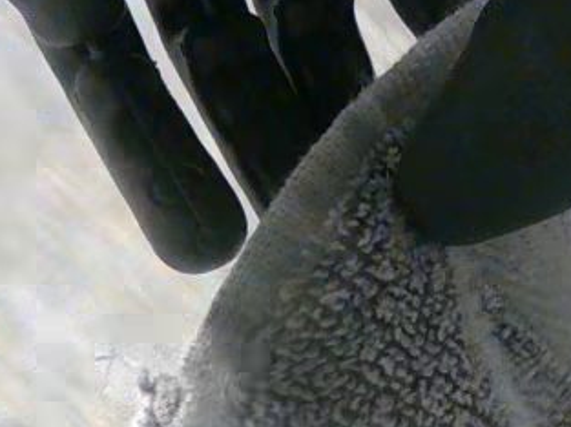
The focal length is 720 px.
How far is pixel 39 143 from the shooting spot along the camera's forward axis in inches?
26.82

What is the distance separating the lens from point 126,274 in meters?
0.724

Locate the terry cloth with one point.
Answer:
[568,422]

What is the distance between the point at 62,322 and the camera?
0.718 meters

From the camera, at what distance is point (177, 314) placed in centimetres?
74.6

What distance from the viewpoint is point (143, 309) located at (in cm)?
73.5

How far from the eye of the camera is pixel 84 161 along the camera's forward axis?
27.32 inches

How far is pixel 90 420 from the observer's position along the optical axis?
2.443 ft

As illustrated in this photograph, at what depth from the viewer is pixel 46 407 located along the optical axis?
731 mm
